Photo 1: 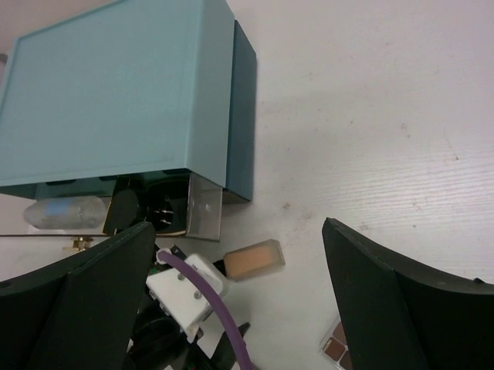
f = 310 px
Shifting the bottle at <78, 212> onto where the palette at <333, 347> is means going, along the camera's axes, 296 millimetres right, 146 millimetres down and 30 millimetres back.
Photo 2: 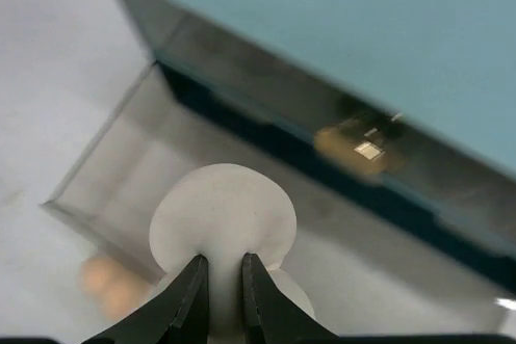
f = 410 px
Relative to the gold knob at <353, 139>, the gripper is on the left.
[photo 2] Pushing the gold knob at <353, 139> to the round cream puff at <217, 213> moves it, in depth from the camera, closer
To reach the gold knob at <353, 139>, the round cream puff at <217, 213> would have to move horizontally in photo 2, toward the right.
